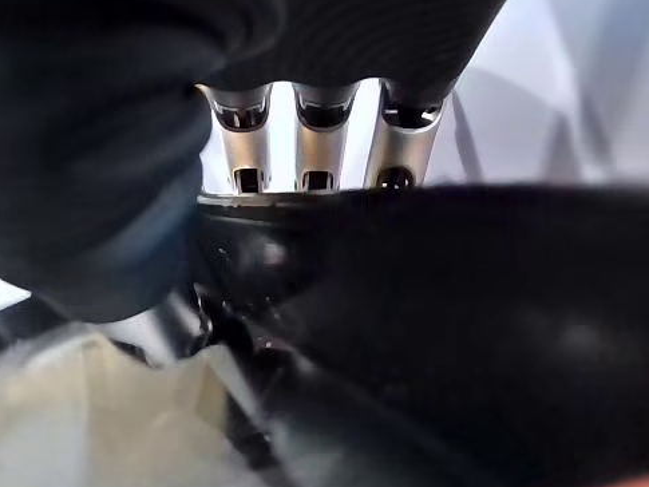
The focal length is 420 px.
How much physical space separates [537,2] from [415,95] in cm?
7.6

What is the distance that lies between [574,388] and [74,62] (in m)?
0.105

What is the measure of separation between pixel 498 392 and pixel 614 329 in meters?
0.026

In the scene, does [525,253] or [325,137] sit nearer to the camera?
[525,253]

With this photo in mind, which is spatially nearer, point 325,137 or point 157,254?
point 157,254

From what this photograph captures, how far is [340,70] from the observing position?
8.0cm

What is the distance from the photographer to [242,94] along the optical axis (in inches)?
4.15

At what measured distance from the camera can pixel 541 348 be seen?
0.092 meters

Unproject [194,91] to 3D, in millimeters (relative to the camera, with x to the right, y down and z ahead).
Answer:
(-19, -22, 63)

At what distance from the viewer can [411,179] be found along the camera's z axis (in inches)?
5.21

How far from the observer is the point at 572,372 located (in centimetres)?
9.1

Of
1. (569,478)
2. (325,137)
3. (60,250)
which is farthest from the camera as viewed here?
(325,137)

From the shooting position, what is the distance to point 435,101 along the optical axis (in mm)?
101

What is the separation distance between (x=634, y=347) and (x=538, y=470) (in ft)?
0.107

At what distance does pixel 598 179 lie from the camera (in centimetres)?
13.7

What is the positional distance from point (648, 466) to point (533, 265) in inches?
1.70

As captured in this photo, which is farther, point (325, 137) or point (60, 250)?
point (325, 137)

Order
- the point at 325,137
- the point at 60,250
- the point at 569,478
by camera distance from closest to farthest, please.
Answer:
the point at 60,250 → the point at 569,478 → the point at 325,137

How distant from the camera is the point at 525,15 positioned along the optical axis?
0.477ft

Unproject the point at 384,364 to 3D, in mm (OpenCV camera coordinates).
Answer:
(16, 32, 110)

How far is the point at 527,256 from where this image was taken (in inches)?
3.57

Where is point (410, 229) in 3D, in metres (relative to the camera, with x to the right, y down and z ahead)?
(0.020, -0.003, 0.103)
